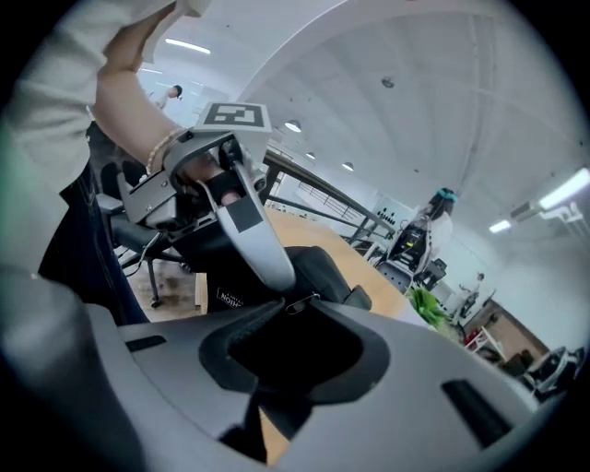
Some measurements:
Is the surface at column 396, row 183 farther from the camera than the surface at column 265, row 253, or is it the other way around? surface at column 396, row 183
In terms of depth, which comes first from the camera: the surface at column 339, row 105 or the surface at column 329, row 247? surface at column 329, row 247
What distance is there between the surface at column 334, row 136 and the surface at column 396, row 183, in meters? 3.19
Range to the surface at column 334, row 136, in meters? 4.97
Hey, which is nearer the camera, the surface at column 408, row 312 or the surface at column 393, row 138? surface at column 408, row 312
